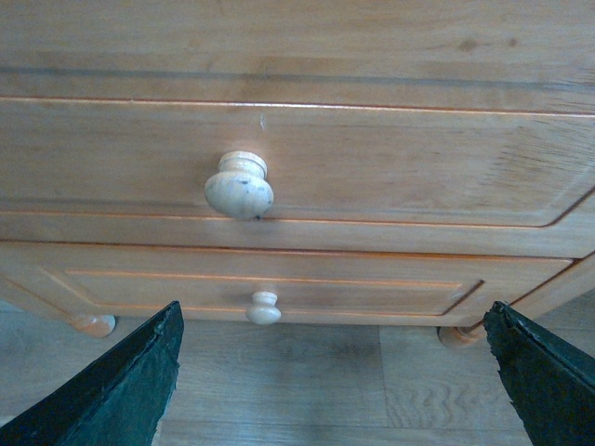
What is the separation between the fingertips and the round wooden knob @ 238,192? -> approx. 5.4 cm
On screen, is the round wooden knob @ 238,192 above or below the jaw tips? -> above
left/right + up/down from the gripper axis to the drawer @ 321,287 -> 0.7 cm to the right, 9.3 cm down
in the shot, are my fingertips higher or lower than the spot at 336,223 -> lower
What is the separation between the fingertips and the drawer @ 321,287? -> approx. 15.4 cm
